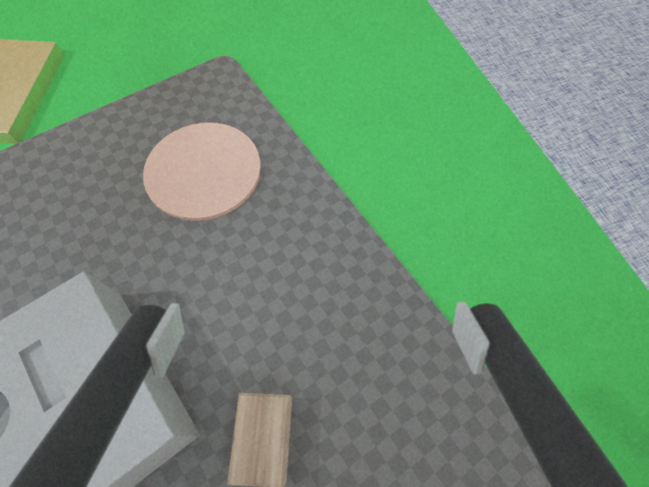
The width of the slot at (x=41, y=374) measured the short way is 1.1 cm.
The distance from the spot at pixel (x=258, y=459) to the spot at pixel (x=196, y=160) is 21.5 cm.
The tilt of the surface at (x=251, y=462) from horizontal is 0°.
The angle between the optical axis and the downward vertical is 25°.
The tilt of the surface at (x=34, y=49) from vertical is 90°.
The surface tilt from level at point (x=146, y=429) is 0°.
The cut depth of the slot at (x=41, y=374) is 0.4 cm.
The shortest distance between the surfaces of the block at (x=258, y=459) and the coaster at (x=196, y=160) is 12.7 cm.
